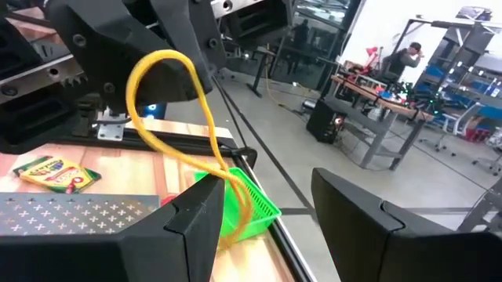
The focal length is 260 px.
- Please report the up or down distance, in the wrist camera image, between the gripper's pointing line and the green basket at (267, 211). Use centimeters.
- About 24.8 cm down.
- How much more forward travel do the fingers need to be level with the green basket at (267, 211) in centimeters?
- Around 31.3 cm forward.
